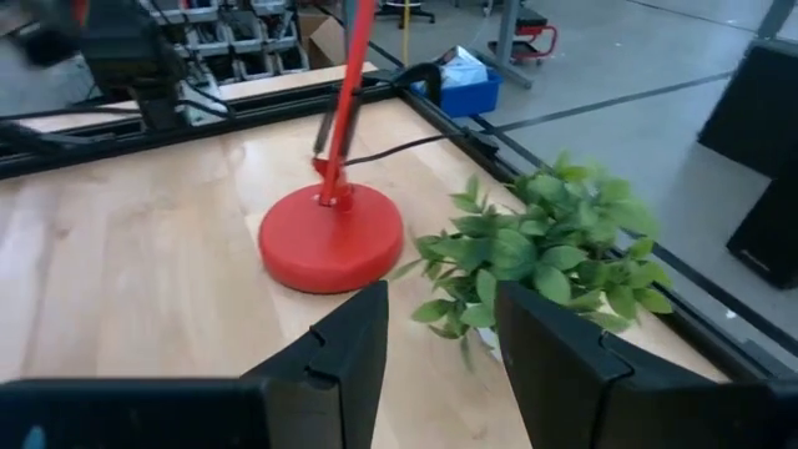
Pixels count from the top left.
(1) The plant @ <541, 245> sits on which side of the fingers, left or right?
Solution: right
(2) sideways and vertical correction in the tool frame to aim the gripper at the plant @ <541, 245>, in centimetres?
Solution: right by 7.5 cm, then down by 4.1 cm
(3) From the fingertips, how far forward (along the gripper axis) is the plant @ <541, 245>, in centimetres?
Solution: 13.0 cm
